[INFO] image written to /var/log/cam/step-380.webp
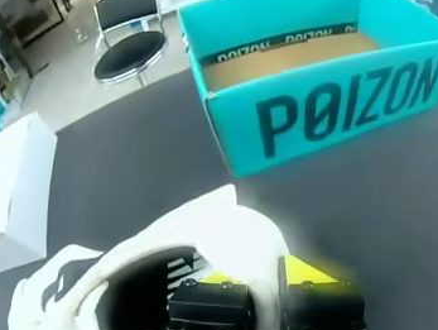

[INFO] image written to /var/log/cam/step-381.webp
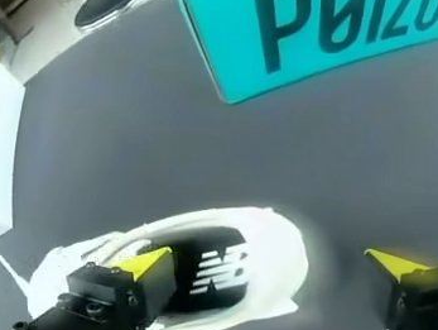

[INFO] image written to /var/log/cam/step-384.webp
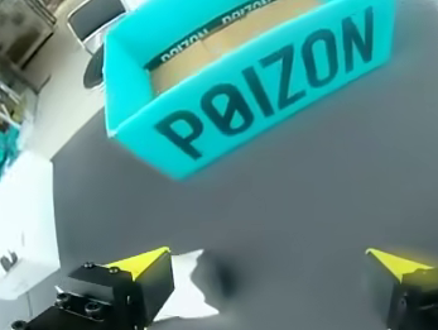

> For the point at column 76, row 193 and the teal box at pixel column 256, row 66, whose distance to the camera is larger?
the point at column 76, row 193
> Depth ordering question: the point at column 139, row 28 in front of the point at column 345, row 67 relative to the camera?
no
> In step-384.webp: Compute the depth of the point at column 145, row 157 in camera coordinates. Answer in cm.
35.0 centimetres
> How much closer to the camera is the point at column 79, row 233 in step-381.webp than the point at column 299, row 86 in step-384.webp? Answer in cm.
5.6 centimetres
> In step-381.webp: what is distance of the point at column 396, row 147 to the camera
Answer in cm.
21.8 centimetres
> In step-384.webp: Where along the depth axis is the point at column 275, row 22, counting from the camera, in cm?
46.6 centimetres
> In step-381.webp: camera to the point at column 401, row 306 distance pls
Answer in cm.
5.9 centimetres
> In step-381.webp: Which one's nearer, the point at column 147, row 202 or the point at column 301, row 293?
the point at column 301, row 293
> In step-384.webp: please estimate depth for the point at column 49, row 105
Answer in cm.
260.5 centimetres
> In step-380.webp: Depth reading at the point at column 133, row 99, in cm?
55.3 centimetres
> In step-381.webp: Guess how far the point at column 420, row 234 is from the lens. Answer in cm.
18.3 centimetres
